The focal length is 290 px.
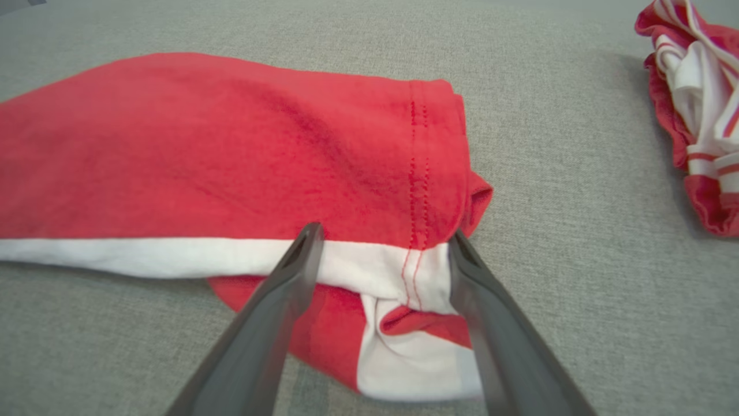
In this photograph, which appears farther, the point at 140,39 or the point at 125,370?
the point at 140,39

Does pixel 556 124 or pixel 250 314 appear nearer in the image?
pixel 250 314

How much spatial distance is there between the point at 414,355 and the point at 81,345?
142 millimetres

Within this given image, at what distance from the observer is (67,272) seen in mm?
132

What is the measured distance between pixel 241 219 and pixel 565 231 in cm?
14.4

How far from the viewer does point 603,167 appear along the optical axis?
0.504 ft

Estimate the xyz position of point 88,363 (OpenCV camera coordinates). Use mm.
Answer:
(-118, 66, 114)

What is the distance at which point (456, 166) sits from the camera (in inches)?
4.09

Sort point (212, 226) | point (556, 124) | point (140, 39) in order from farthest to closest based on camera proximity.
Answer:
point (140, 39), point (556, 124), point (212, 226)

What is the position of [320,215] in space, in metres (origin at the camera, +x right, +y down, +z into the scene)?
(-0.018, 0.003, 0.108)

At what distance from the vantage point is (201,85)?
12.5 centimetres

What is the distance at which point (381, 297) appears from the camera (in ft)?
0.324

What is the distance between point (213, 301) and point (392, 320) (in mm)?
79

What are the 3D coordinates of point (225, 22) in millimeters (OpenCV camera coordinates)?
(-134, -173, 263)

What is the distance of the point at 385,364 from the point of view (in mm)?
92

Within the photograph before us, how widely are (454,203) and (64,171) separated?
15.1 cm

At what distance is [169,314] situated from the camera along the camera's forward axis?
4.76 inches

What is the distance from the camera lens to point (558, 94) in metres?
0.190

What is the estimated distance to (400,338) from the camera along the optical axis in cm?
9.7

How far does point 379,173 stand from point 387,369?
66 mm

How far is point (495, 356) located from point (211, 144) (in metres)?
0.117

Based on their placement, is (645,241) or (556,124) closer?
(645,241)

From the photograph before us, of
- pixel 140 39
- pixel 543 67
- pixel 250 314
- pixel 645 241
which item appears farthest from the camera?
pixel 140 39
